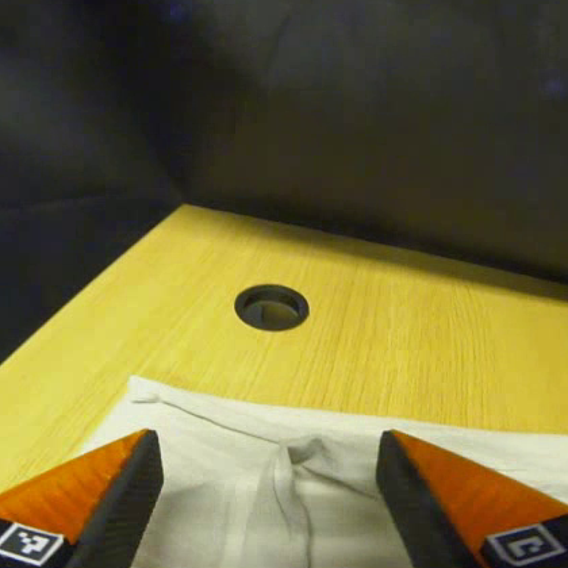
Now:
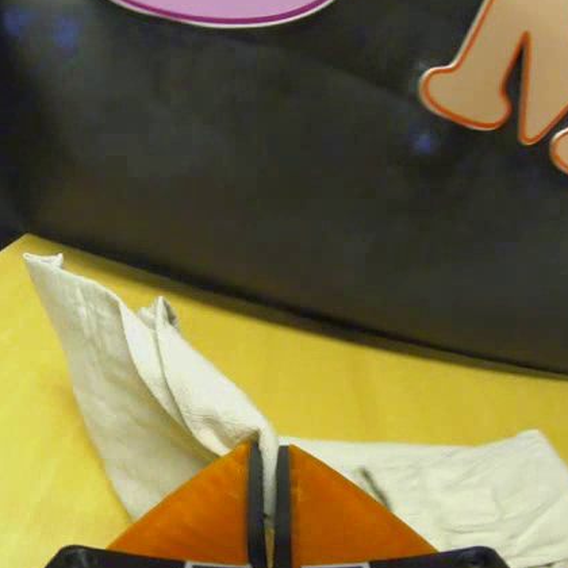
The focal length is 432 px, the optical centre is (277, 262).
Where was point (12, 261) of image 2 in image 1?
[172, 240]
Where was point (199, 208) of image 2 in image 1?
[448, 141]
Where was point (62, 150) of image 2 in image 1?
[235, 77]
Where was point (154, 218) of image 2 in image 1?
[383, 159]
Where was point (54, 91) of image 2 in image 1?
out of view
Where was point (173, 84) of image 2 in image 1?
out of view
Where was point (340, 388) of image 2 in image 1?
out of view
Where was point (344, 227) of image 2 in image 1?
out of view
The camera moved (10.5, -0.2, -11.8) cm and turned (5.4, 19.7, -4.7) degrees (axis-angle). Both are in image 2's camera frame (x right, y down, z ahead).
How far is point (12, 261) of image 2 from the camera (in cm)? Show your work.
Match in image 1: (172, 240)
Lens distortion: too large to triangulate
Depth by eye ≈ 44.8 cm
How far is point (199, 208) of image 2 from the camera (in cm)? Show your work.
Match in image 1: (448, 141)
Lens distortion: too large to triangulate
Depth by eye ≈ 43.2 cm
